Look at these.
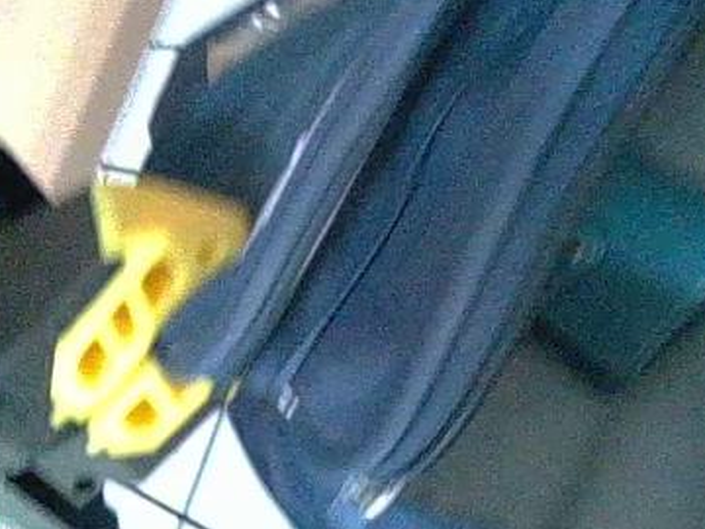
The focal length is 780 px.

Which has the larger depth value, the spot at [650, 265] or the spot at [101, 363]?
the spot at [650, 265]
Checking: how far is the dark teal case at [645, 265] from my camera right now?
about 253 mm
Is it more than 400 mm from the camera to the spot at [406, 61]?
no
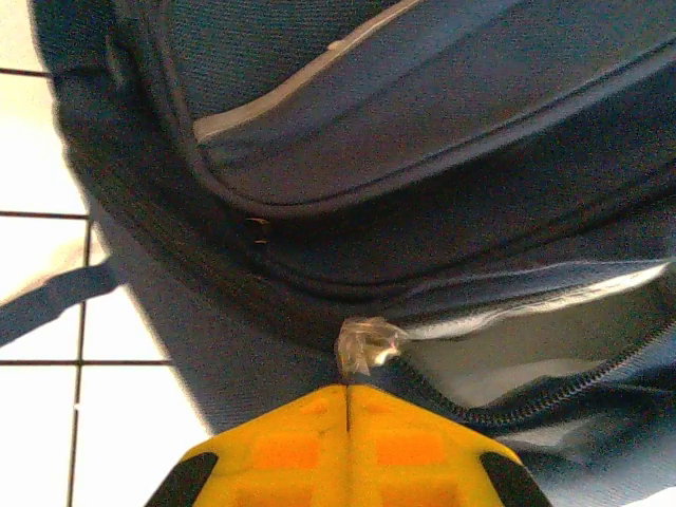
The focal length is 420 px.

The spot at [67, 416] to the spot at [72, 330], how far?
about 58 mm
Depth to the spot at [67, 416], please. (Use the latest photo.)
about 280 mm
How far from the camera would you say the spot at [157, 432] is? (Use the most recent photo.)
about 287 mm
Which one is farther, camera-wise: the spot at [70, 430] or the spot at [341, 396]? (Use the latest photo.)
the spot at [70, 430]
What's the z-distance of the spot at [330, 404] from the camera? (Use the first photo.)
about 175 mm
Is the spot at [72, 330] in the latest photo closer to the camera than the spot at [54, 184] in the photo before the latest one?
yes
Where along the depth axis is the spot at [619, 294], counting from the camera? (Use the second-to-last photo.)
about 254 mm
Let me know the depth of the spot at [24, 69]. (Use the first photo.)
about 622 mm
